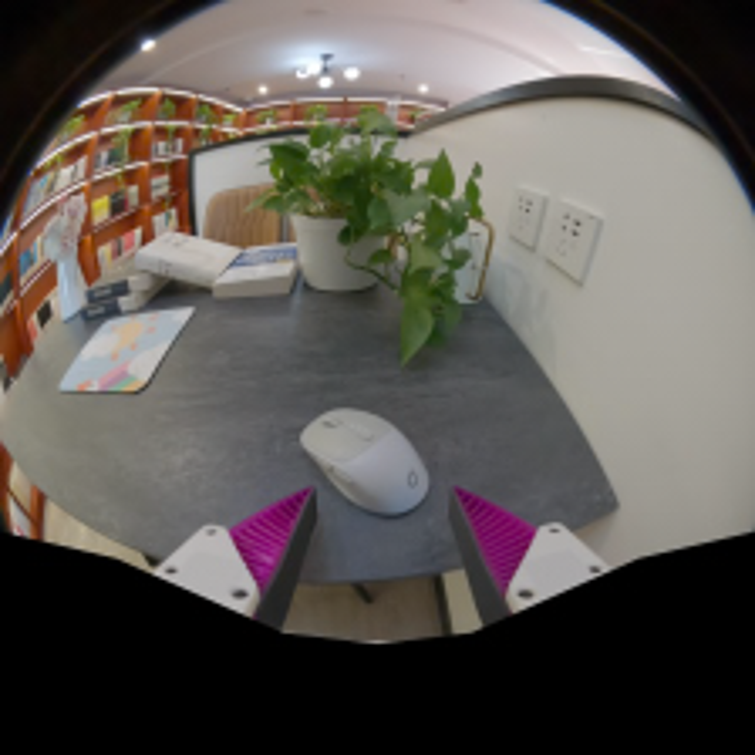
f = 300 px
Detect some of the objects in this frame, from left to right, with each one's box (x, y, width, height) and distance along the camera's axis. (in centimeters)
1. book: [135, 233, 104, 57]; 43.5 cm
2. book: [212, 243, 85, 54]; 45.7 cm
3. green potted plant: [249, 111, 236, 253]; 33.4 cm
4. white computer mouse: [300, 408, 128, 108]; 19.4 cm
5. white wall socket: [509, 189, 37, 60]; 34.1 cm
6. white wall socket: [546, 199, 57, 84]; 25.5 cm

